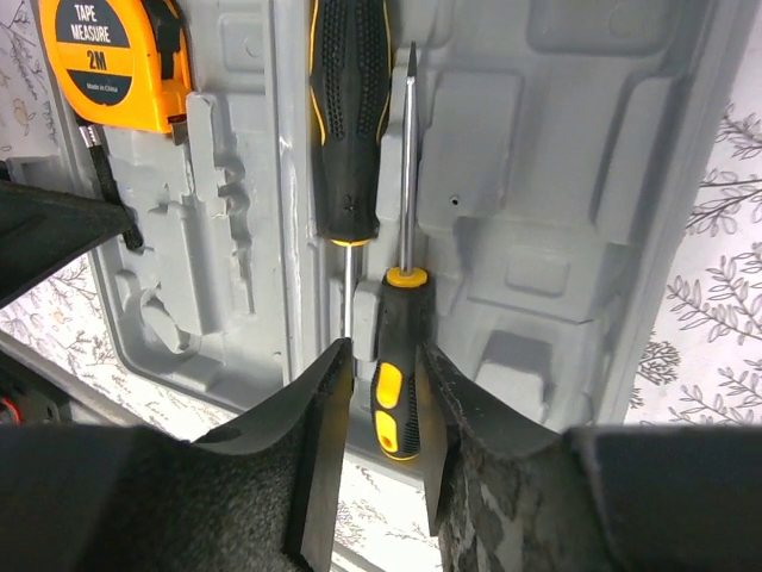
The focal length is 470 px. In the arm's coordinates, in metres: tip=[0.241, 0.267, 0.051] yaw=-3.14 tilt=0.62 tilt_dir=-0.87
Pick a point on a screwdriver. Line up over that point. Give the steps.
Screwdriver: at (403, 322)
Spot straight below the gripper: (410, 320)
Error right in the image ≈ -0.003 m
Error up in the image ≈ -0.002 m
Image right, in the arm's axes = (cos(yaw), sin(yaw)) = (cos(-3.14), sin(-3.14)) = (-1.000, -0.002)
Image up, in the arm's axes = (-sin(yaw), cos(yaw)) = (0.002, -1.000)
Move = error right × image right + error up × image up = -0.003 × (-1.000, -0.002) + (-0.002) × (0.002, -1.000) = (0.003, 0.002) m
New position = tip + move = (0.241, 0.267) + (0.003, 0.002) = (0.244, 0.269) m
Length of the move = √(0.003² + 0.002²) = 0.004 m
Lined up before the move (within 0.02 m)? 0.004 < 0.02, so yes
